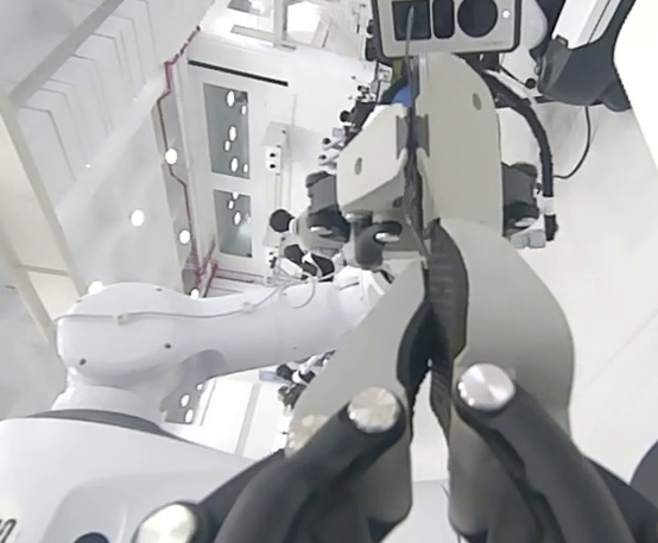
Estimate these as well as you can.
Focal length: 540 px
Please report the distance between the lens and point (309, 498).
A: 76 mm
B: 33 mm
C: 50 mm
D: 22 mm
A

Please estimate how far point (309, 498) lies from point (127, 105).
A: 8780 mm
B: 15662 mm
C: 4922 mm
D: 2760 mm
C

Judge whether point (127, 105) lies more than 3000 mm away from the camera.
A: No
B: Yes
B

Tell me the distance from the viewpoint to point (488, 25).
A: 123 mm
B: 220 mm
B

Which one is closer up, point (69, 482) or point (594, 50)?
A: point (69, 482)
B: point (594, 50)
A

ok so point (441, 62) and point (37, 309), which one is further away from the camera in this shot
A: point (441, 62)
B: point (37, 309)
B

